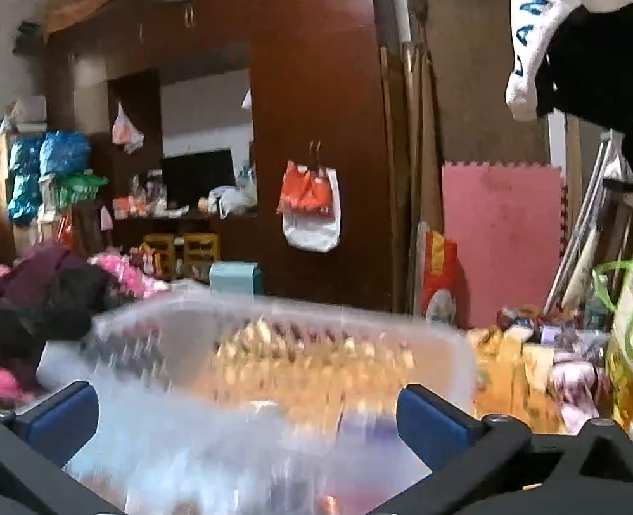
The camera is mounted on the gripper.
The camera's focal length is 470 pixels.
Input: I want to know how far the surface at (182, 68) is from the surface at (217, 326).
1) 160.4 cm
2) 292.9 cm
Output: 2
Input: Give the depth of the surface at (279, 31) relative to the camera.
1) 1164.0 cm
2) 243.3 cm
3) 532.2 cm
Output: 2
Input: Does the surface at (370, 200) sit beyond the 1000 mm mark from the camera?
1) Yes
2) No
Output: 1
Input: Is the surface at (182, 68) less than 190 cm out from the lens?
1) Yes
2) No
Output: 2
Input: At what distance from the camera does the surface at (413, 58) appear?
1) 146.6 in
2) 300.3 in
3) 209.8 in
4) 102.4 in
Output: 4
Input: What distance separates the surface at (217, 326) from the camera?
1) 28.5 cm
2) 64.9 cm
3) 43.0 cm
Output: 3
